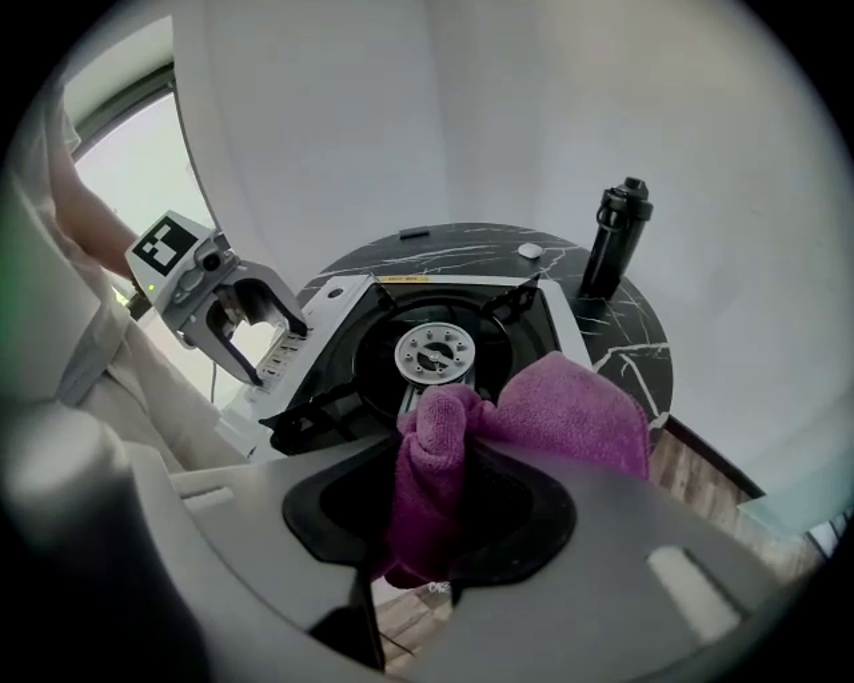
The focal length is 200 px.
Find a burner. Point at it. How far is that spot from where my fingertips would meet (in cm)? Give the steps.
Where the fingertips would meet: at (415, 430), depth ~ 10.7 cm
Burner: at (434, 354), depth ~ 17.8 cm
Forward = object depth - fingertip depth = 17.8 - 10.7 = 7.1 cm
Right of the fingertips ~ 1.2 cm
Down from the fingertips ~ -3.7 cm
Total distance = sqrt(forward**2 + right**2 + down**2) = sqrt(7.1**2 + 1.2**2 + (-3.7)**2) = 8.1 cm
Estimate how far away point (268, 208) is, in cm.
51.3
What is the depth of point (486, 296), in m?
0.216
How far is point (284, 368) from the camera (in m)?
0.172
